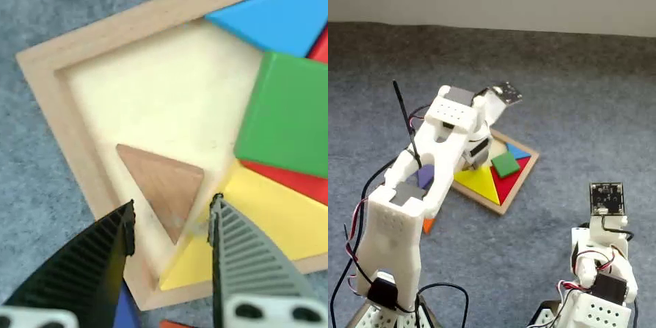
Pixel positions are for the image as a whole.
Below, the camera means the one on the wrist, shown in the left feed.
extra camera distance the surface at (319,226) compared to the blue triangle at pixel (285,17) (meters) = 0.028
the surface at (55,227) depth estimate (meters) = 0.148
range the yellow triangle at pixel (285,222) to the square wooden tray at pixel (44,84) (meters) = 0.105
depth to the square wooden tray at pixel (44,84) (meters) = 0.116
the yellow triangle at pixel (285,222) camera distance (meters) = 0.133
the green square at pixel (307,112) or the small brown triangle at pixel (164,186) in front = green square
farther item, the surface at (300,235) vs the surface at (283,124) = surface at (300,235)
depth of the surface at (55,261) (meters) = 0.092
